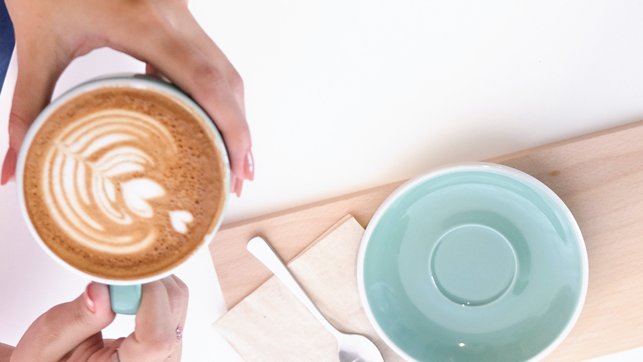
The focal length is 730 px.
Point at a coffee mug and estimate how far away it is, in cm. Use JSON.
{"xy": [139, 81], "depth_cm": 35.0}
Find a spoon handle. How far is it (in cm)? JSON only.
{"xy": [285, 276], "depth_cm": 50.9}
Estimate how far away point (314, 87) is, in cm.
50.3
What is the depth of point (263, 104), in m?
0.51
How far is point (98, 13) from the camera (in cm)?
37.6
